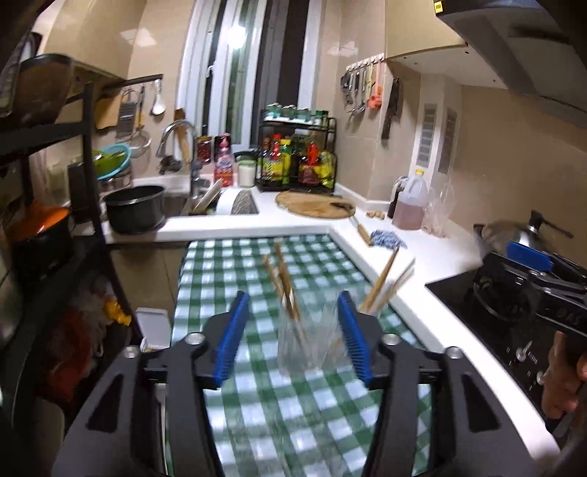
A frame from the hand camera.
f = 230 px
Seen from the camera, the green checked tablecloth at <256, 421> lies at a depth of 0.243 m.
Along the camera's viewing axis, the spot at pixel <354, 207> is 0.949 m out.
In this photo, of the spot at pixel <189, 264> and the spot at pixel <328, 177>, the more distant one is the spot at pixel <328, 177>.
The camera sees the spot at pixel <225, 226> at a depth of 0.703 m.
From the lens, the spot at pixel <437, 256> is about 0.646 m away.
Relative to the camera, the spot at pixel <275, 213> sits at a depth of 0.853 m.
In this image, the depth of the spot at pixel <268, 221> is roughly 0.771 m.
